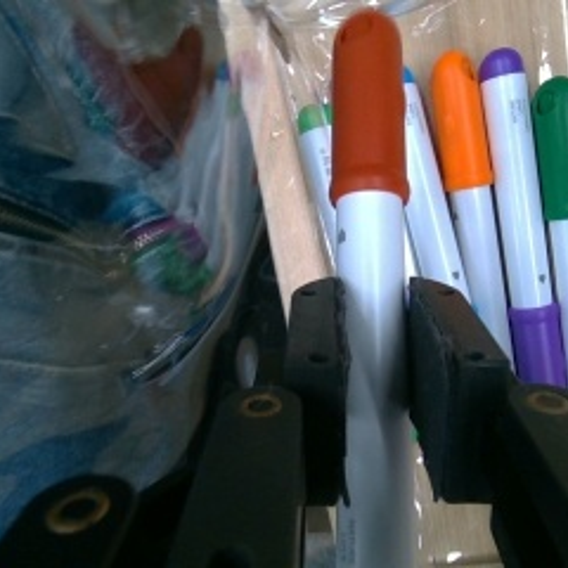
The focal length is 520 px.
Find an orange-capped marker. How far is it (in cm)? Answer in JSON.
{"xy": [467, 171], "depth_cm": 17.8}
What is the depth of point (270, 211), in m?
0.21
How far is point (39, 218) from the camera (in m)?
0.19
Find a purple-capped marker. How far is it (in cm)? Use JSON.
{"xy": [536, 330], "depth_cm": 18.0}
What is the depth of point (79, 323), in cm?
20.2
